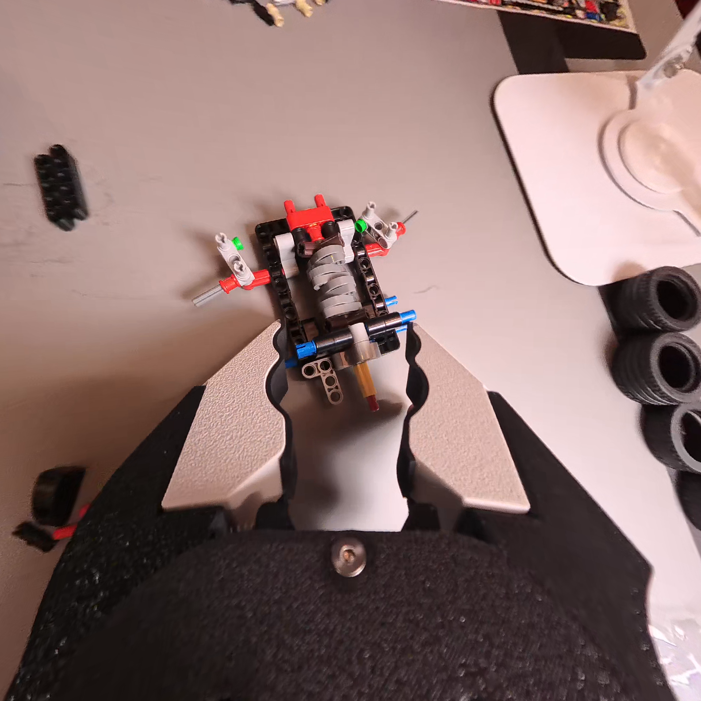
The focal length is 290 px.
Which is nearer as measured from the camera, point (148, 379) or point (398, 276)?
point (148, 379)

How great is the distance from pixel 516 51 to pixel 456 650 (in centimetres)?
35.4

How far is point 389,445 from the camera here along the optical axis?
15.9cm

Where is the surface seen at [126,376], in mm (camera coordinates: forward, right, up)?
(144, -110, -13)

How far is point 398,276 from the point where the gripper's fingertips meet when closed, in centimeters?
4.9

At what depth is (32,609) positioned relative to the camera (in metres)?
0.12

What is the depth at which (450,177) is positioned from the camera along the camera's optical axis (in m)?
0.20

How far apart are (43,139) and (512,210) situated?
280 mm

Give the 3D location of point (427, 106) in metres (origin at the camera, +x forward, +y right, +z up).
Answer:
(0.206, 0.054, 0.171)

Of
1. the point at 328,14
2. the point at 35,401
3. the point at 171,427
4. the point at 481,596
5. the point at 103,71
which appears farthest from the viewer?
the point at 328,14

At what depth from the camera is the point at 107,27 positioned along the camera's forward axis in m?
0.18

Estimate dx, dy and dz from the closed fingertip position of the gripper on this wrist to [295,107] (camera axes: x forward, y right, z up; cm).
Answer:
(3.6, -3.5, 14.1)

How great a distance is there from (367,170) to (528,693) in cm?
22.0

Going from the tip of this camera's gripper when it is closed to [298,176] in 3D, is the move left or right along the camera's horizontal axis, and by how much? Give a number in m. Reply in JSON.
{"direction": "left", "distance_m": 0.032}

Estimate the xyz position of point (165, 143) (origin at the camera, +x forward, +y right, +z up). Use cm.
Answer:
(17.0, -10.7, 12.0)

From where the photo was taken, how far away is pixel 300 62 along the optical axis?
0.20 meters

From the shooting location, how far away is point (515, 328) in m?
0.18

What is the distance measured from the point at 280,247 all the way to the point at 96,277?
9.7cm

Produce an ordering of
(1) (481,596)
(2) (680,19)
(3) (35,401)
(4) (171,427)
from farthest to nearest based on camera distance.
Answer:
(2) (680,19), (3) (35,401), (4) (171,427), (1) (481,596)

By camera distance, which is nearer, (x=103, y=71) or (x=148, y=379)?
(x=148, y=379)

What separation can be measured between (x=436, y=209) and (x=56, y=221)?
0.684 ft

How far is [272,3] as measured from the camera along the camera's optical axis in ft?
0.65

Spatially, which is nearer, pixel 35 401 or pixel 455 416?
pixel 455 416

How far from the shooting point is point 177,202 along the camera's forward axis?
165 mm

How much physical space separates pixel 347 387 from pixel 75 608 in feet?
0.40

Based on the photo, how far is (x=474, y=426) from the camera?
0.259ft

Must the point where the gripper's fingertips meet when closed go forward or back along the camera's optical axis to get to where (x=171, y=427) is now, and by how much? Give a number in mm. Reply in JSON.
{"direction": "back", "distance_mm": 75}
